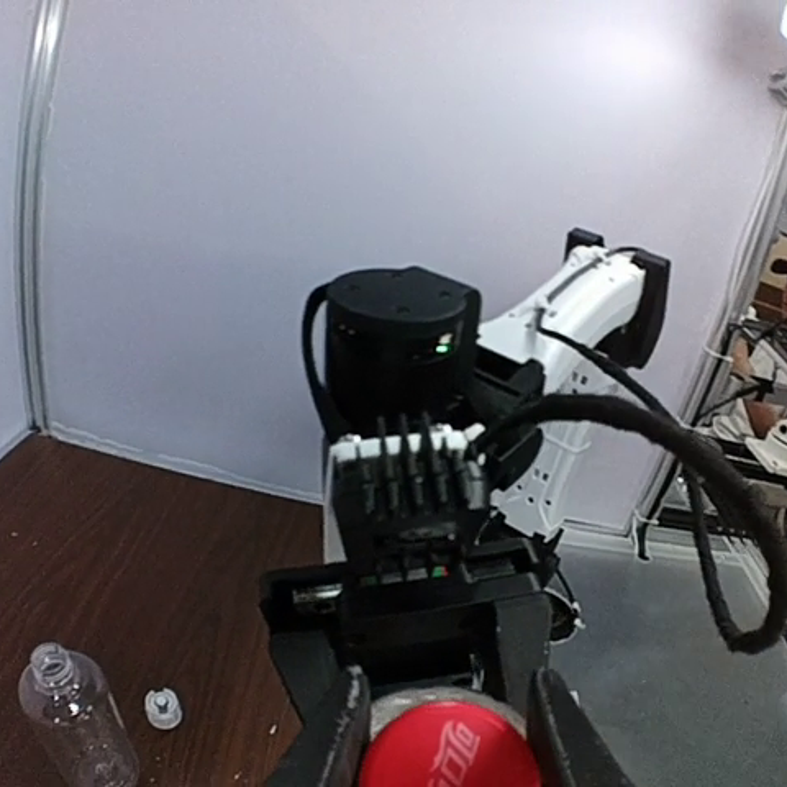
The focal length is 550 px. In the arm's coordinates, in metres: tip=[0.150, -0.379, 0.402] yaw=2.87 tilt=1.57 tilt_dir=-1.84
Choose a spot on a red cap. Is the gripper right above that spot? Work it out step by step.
Red cap: pixel (448, 745)
Going straight down, the gripper lands: below the image
Offset right in the image ≈ -0.001 m
Offset up in the image ≈ -0.015 m (as if seen from straight overhead; perspective puts the point's pixel above the landing spot)
Image right, in the arm's axes = (cos(yaw), sin(yaw)) = (cos(2.87), sin(2.87)) = (-0.963, 0.268)
Image up, in the arm's axes = (-sin(yaw), cos(yaw)) = (-0.268, -0.963)
Move = offset right · image right + offset up · image up = -0.001 · (-0.963, 0.268) + (-0.015) · (-0.268, -0.963) = (0.005, 0.014) m
Goal = tip + move = (0.150, -0.379) + (0.005, 0.014) = (0.155, -0.365) m
Distance to move = √(0.005² + 0.014²) = 0.015 m
Lined up (within 0.02 m)? 0.015 < 0.02, so yes
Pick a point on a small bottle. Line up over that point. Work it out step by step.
Small bottle: pixel (64, 696)
Going straight down, the gripper lands: below the image
Offset right in the image ≈ -0.205 m
Offset up in the image ≈ 0.101 m
Image right, in the arm's axes = (cos(yaw), sin(yaw)) = (cos(2.87), sin(2.87)) = (-0.963, 0.268)
Image up, in the arm's axes = (-sin(yaw), cos(yaw)) = (-0.268, -0.963)
Move = offset right · image right + offset up · image up = -0.205 · (-0.963, 0.268) + 0.101 · (-0.268, -0.963) = (0.170, -0.152) m
Goal = tip + move = (0.150, -0.379) + (0.170, -0.152) = (0.320, -0.531) m
Distance to move = √(0.170² + (-0.152)²) = 0.228 m
Already lined up (within 0.02 m)? 0.228 ≥ 0.02, so no
